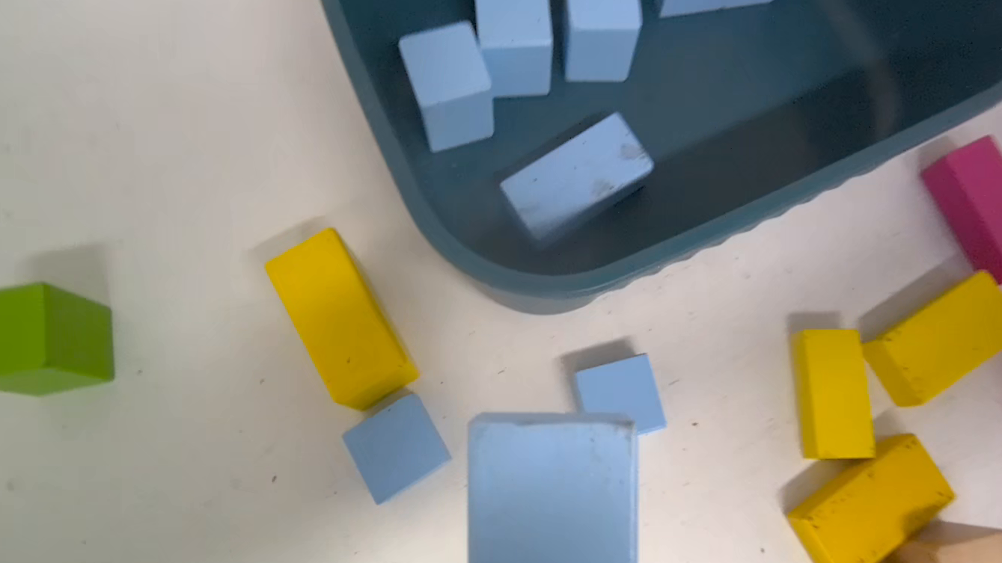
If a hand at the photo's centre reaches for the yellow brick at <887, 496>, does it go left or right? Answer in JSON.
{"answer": "right"}
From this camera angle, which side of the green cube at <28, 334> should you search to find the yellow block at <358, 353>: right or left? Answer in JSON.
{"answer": "right"}
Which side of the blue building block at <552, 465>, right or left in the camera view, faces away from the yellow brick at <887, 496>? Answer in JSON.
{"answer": "left"}
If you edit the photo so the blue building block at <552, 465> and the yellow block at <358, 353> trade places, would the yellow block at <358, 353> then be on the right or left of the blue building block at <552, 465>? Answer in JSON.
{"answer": "right"}
